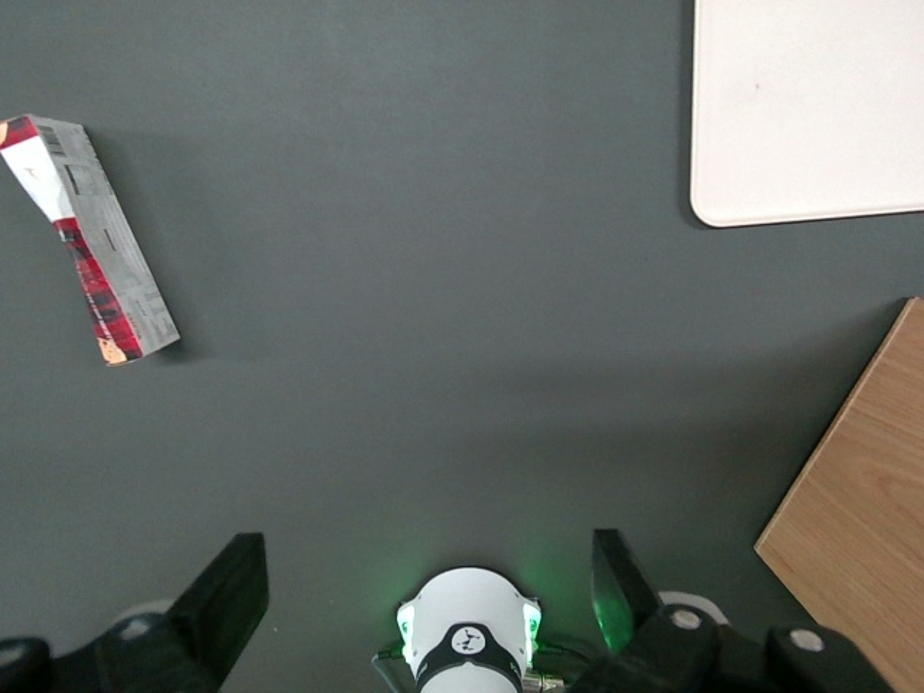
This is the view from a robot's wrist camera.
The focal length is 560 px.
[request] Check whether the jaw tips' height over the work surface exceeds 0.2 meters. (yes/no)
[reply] Yes.
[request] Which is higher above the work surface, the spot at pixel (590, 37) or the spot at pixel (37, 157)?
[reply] spot at pixel (37, 157)
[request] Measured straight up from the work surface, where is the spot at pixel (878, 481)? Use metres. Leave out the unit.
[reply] 0.119
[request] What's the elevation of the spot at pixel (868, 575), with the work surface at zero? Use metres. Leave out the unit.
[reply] 0.174
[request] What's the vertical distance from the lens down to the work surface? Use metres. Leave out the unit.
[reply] 0.613
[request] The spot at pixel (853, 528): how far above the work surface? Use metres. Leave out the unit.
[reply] 0.129
